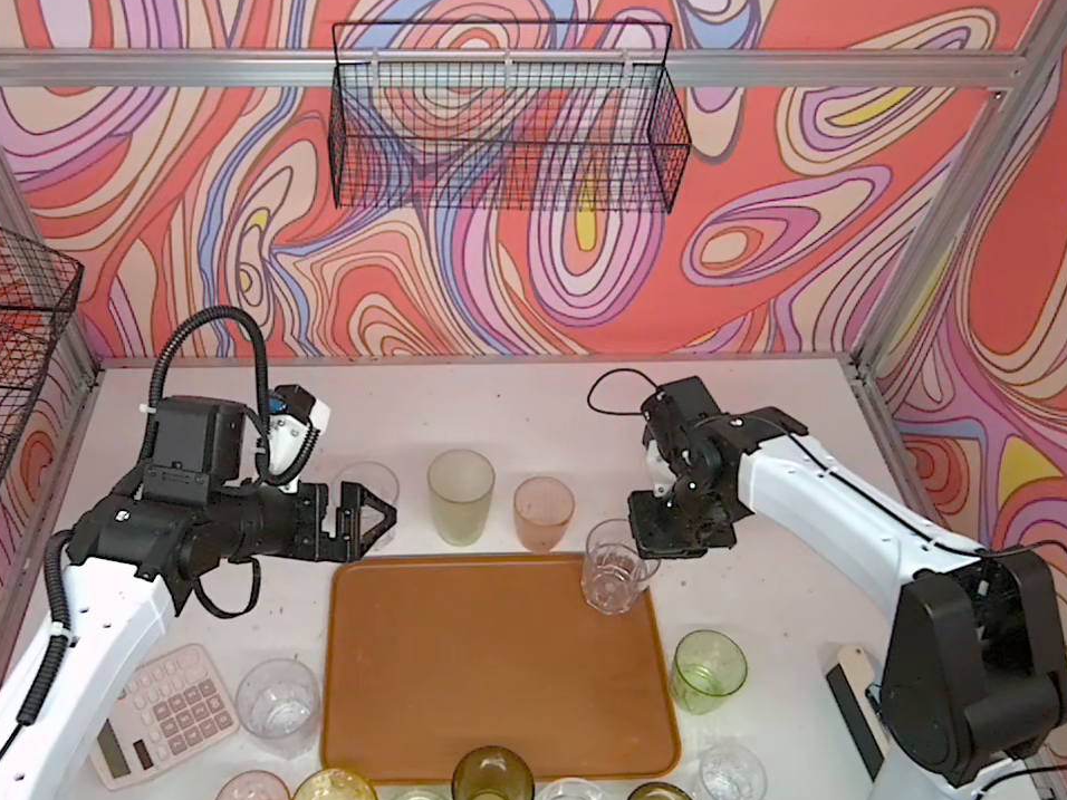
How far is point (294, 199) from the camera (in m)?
1.062
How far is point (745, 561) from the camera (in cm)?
101.4
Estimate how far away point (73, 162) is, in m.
1.014
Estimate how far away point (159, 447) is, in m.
0.592
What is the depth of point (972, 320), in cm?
104.1
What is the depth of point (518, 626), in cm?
95.1
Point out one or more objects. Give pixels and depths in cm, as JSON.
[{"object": "frosted pale green tumbler", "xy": [463, 478], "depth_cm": 97.7}, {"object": "small clear glass", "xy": [731, 781], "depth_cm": 83.4}, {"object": "frosted pink tumbler", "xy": [542, 505], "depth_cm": 101.8}, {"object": "dark olive glass on tray edge", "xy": [493, 786], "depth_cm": 82.7}, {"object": "clear glass left of tray", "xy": [277, 702], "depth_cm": 89.6}, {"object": "orange rectangular tray", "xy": [430, 662], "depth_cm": 92.4}]
